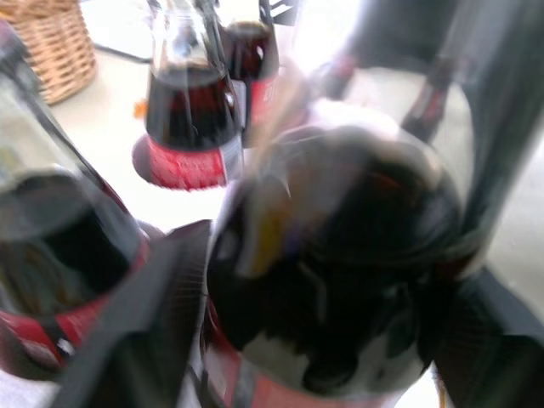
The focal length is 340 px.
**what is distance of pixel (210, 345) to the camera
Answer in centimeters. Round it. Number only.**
7

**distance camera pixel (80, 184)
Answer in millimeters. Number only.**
99

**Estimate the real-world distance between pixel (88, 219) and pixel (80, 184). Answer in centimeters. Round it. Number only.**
1

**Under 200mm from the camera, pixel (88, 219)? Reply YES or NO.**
YES

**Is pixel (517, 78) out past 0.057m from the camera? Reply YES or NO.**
YES

